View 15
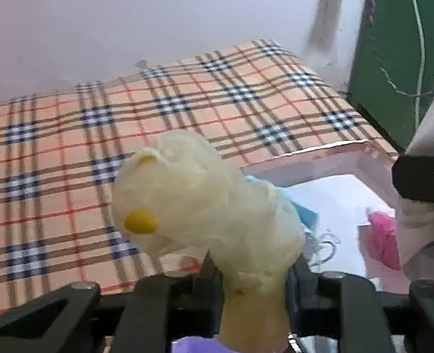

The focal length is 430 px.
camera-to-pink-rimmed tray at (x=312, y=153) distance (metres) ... 0.443
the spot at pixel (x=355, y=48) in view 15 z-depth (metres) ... 1.224
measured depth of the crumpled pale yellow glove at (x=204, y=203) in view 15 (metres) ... 0.108
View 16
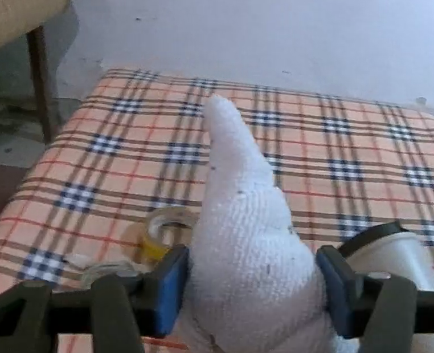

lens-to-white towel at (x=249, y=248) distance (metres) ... 0.129
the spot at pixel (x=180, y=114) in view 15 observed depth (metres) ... 0.538
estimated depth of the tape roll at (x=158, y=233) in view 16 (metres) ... 0.416
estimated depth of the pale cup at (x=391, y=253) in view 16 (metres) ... 0.298
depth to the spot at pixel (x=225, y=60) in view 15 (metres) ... 0.659
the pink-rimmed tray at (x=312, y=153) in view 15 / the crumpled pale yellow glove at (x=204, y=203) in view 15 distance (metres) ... 0.352
